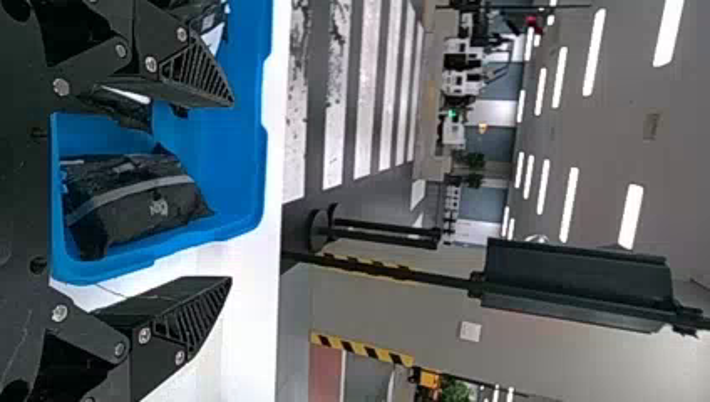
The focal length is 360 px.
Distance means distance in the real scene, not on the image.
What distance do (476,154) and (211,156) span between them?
418.08 inches

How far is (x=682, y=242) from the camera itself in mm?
2841

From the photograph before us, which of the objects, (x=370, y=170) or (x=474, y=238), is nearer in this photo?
(x=370, y=170)

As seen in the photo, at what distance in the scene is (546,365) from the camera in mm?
2288

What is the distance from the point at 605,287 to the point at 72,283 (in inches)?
70.53

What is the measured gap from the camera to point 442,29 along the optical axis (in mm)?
6437

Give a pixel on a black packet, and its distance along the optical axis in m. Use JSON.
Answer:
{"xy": [138, 201], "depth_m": 0.284}

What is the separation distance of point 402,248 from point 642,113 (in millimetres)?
3068

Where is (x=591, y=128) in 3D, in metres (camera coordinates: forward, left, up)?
(5.172, -3.403, 1.031)

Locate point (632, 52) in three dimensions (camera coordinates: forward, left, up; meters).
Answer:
(4.201, -3.240, 1.723)

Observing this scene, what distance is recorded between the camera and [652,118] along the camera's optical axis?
139.86 inches

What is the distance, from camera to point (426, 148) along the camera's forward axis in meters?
7.23

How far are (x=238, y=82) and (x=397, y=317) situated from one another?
2397 millimetres

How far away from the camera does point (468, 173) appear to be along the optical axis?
34.327 feet

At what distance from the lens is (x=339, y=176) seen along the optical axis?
10.115ft

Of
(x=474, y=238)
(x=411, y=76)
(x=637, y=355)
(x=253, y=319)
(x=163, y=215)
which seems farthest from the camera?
(x=474, y=238)

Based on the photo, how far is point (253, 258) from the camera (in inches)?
22.26

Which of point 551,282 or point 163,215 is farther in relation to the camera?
point 551,282
